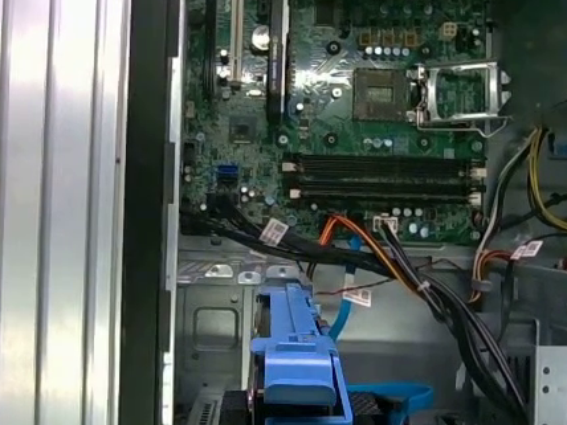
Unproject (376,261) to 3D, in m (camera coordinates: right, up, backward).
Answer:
(0.066, -0.035, -0.378)

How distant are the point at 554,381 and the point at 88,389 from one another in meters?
0.345

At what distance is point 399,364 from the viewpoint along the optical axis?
1.452 ft

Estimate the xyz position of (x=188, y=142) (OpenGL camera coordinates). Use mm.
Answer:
(-75, 56, -415)

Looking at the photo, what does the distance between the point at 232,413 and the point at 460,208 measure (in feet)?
1.101

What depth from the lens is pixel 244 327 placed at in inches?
17.06

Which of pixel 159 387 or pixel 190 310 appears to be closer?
pixel 159 387

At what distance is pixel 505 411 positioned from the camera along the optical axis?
316 mm

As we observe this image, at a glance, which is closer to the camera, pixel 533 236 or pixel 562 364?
pixel 562 364

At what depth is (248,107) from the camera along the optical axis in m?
0.422

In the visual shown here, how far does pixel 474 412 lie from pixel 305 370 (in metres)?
0.361

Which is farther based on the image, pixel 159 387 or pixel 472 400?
pixel 472 400

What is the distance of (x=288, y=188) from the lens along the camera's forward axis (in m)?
0.413

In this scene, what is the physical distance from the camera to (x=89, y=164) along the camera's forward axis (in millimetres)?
435

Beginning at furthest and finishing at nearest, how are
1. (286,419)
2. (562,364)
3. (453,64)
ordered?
(453,64), (562,364), (286,419)

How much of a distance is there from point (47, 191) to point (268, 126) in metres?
0.193

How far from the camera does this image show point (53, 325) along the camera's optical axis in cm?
43.0

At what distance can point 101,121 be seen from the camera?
0.436 meters

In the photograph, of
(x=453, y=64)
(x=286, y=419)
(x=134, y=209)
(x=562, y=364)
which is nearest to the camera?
(x=286, y=419)

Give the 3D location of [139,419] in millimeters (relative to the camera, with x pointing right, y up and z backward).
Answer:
(-72, -104, -260)

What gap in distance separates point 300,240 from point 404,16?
21.2 cm

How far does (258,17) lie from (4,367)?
357 mm

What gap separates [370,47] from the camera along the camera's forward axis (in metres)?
0.426
